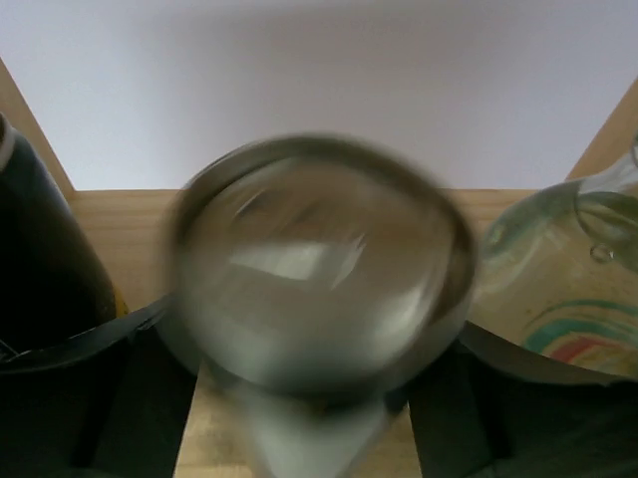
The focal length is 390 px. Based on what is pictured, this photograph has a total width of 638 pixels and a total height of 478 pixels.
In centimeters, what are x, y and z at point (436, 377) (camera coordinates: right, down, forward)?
(3.1, 3.5, 10.1)

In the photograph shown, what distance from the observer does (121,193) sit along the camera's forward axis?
0.910 ft

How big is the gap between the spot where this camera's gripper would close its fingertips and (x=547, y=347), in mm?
152

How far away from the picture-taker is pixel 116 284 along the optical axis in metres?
0.228

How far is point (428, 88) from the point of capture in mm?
250

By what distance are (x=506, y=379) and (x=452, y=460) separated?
0.037m

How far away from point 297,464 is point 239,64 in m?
0.213

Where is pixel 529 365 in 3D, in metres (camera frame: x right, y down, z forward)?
(0.039, 0.023, 0.071)

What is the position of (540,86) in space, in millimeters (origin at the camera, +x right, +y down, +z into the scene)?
(145, -101, 250)

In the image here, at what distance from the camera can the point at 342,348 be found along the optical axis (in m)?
0.087

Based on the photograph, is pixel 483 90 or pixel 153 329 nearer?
pixel 153 329

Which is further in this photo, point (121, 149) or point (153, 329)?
point (121, 149)

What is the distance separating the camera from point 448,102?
0.845 feet

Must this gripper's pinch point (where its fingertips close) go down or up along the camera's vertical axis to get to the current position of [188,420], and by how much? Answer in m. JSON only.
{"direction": "down", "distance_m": 0.066}

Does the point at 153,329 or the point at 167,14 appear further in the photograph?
the point at 167,14

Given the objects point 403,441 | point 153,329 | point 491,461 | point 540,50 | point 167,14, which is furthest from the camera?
point 540,50

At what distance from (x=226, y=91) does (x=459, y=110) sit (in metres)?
0.154

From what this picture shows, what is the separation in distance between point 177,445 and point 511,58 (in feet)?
0.872

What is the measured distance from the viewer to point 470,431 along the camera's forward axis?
7.9 cm

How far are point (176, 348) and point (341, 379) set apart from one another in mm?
52

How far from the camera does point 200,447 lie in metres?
0.174

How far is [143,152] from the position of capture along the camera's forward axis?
27.5 centimetres

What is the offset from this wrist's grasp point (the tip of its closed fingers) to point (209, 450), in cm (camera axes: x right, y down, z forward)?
(-4.2, 7.6, 2.5)

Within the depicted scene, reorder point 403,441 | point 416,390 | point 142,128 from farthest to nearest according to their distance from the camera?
point 142,128 > point 403,441 > point 416,390

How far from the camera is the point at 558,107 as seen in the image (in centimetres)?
26.1

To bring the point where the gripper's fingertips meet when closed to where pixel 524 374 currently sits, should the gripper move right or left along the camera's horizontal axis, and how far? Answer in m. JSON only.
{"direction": "right", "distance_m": 0.040}

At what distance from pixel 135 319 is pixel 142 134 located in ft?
0.671
